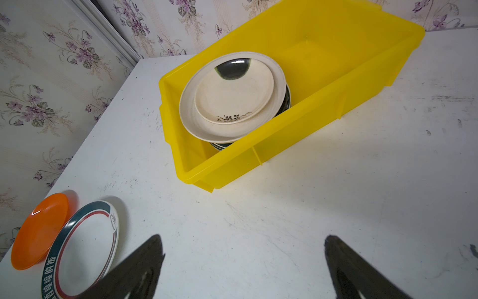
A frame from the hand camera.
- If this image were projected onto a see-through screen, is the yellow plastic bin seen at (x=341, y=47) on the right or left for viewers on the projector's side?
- Right.
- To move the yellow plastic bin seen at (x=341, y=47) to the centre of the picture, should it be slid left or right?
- Left.
